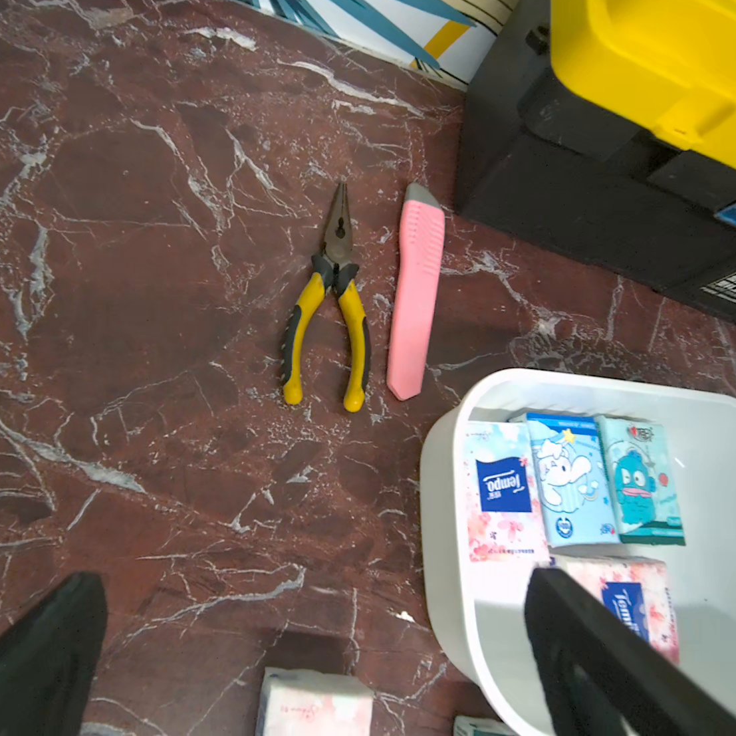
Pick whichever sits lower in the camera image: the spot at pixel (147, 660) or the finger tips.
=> In the camera image, the spot at pixel (147, 660) appears lower than the finger tips.
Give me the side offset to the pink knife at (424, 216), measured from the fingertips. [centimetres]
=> Centering the tool tip on the pink knife at (424, 216) calls for a sideways translation of 8 centimetres to the right.
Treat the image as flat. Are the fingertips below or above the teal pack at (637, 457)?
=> The fingertips appear below the teal pack at (637, 457) in the image.
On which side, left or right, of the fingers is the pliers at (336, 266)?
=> Compared with the jaws, the pliers at (336, 266) is off to the right.
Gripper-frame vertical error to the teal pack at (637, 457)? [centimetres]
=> For the arm to point straight at the teal pack at (637, 457), its up/down shift in the gripper frame is 11 centimetres down.
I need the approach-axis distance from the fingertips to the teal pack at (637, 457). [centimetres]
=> The forward distance from the fingertips along the approach axis to the teal pack at (637, 457) is 16 centimetres.
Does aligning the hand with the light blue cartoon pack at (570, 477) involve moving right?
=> yes
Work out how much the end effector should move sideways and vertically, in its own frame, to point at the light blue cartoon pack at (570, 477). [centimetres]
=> The sideways and vertical offset from the gripper's axis to the light blue cartoon pack at (570, 477) is 16 centimetres to the right and 11 centimetres down.
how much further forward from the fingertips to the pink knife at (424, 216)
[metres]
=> The fingertips would draw level with the pink knife at (424, 216) after a forward move of 0.28 metres.
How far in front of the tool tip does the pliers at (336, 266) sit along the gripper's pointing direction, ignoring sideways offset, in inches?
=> The along-axis distance from the fingertips to the pliers at (336, 266) works out to 9 inches.
